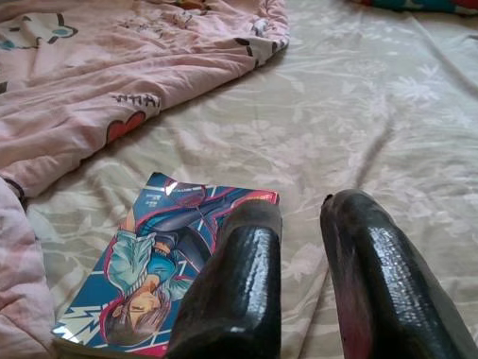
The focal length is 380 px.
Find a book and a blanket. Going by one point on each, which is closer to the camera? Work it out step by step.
Book: pixel (122, 312), depth ~ 31.1 cm
Blanket: pixel (81, 71), depth ~ 58.7 cm
Compare the depths: 31.1 < 58.7
Closer to the camera: book
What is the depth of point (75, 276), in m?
0.34
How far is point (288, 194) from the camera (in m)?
0.44
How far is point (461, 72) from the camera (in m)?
0.71
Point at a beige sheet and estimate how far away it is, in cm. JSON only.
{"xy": [453, 117], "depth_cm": 58.9}
